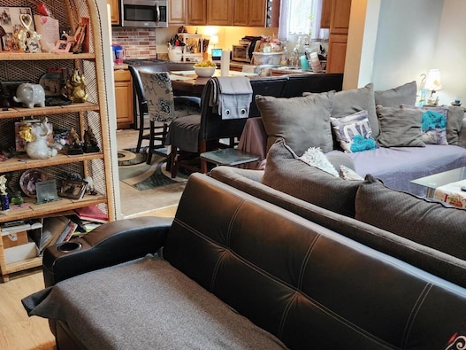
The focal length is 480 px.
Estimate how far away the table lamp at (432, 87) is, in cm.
513.3
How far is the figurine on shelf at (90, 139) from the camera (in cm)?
305.3
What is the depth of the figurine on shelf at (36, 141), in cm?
283.4
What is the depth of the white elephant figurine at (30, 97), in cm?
273.6
